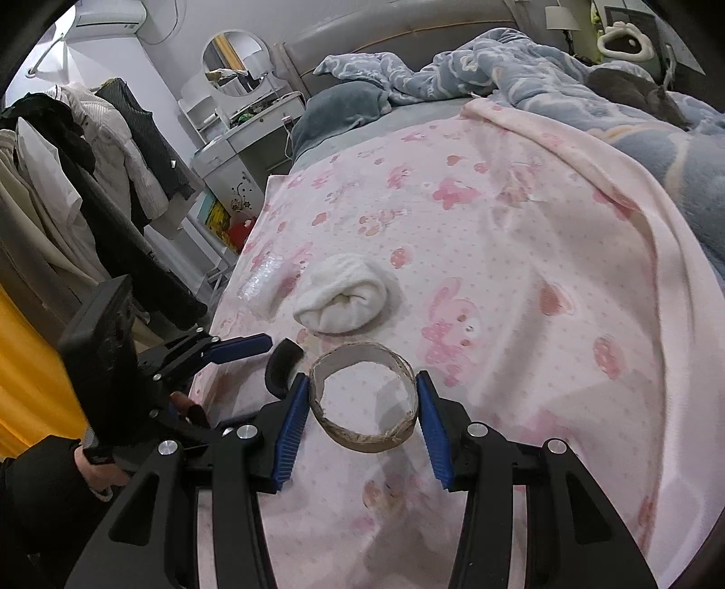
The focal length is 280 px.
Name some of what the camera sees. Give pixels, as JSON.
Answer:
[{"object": "cardboard ring", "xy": [363, 437]}]

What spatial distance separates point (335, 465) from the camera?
0.466 ft

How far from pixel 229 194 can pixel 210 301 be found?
70.4 centimetres

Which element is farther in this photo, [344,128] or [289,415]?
[344,128]

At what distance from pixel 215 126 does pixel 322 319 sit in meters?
1.921

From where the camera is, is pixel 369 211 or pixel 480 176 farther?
pixel 369 211

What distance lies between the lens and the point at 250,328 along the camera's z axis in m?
0.269

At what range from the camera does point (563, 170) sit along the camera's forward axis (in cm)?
15.7

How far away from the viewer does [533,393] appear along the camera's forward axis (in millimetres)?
122

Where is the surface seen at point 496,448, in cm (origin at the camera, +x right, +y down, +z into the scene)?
(3.8, 4.0, 6.4)

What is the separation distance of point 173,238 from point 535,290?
1432 millimetres

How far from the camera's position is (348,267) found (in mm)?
198

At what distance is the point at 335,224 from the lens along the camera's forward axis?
33.3 centimetres

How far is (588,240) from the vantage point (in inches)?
5.44

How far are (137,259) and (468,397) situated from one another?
76.8cm

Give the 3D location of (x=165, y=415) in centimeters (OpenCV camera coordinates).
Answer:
(-12.0, 6.8, 12.9)

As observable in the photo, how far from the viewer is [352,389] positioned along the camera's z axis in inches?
6.84

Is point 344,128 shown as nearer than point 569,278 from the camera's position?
No
